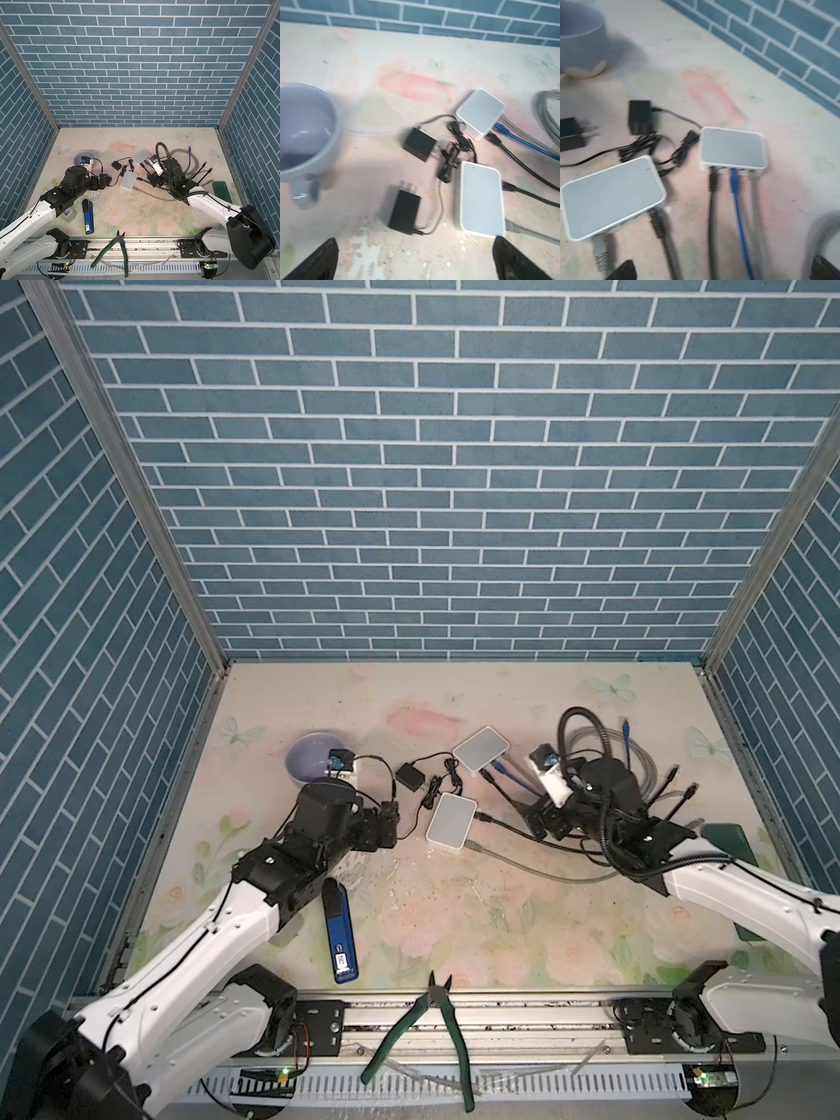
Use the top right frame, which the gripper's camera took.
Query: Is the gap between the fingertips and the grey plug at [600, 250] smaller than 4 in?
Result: no
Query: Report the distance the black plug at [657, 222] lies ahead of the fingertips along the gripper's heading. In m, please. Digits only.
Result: 0.104
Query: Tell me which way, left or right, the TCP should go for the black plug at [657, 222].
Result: left
